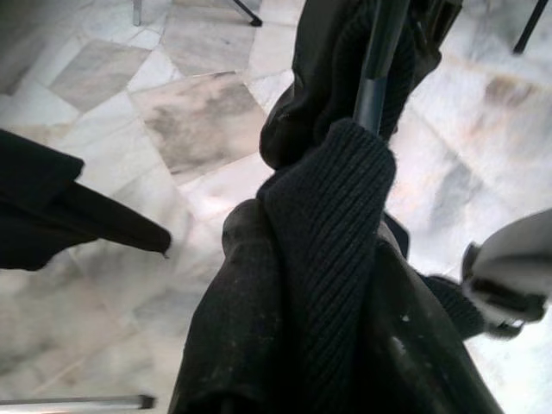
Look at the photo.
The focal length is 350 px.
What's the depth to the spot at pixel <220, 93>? 40.3 in
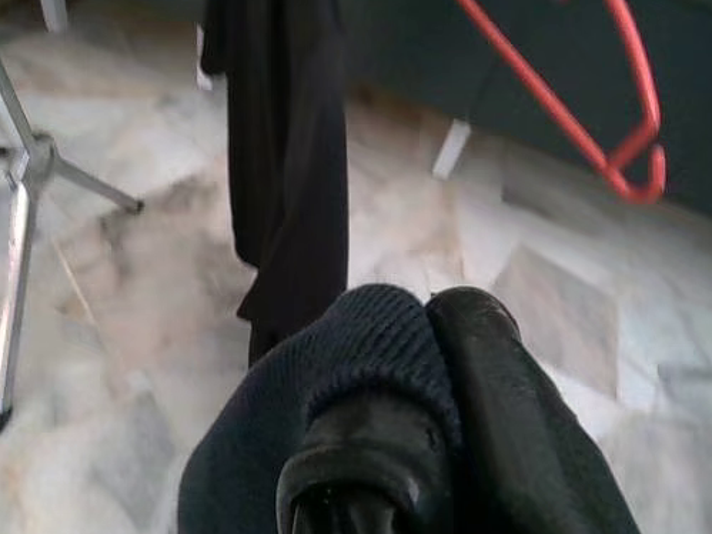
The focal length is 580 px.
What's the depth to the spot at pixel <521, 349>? 3.1 in
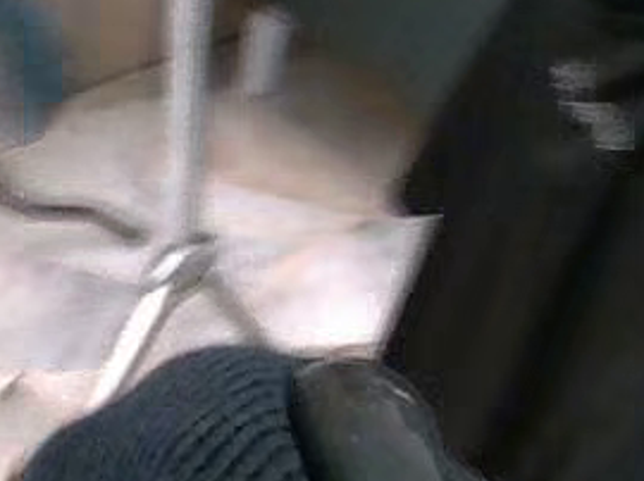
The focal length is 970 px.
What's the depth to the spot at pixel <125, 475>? 2.8 in
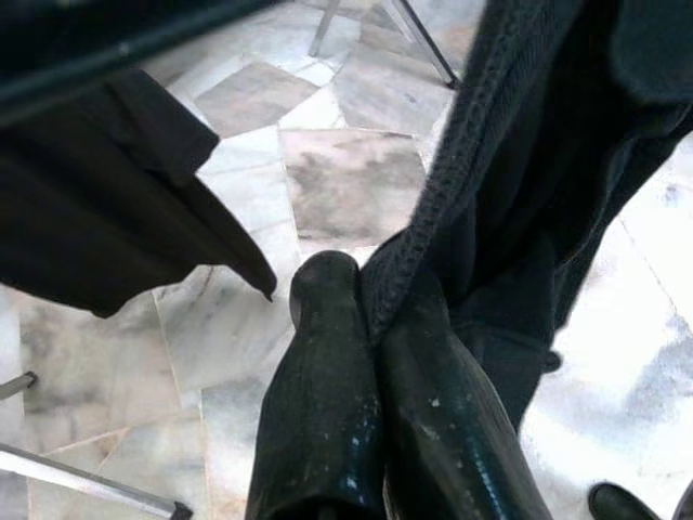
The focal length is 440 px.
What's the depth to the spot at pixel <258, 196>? 40.7 in
